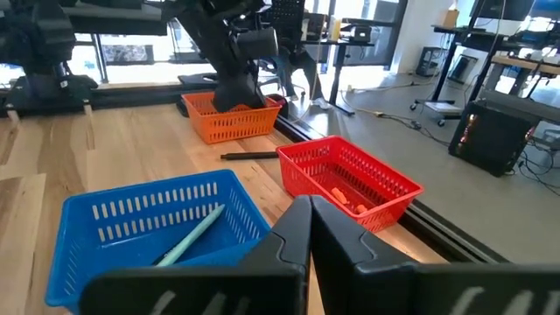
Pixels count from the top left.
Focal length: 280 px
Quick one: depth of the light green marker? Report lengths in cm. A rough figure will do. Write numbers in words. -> Twenty-six centimetres.
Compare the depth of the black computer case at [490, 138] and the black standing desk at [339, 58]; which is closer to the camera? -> The black computer case.
